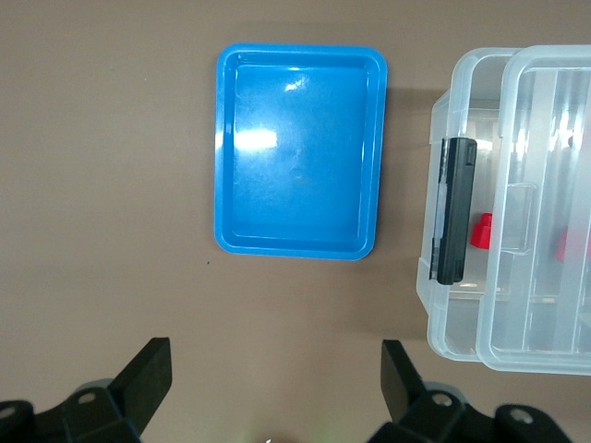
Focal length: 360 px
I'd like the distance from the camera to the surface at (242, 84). Looks like 58 cm.
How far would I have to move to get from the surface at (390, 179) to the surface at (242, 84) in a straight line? I get 29 cm.
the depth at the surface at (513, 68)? Roughly 37 cm.
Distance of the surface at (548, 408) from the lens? About 65 cm from the camera.
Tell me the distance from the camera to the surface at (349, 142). I'd estimate 59 cm.
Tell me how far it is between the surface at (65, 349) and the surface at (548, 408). It's about 90 cm.
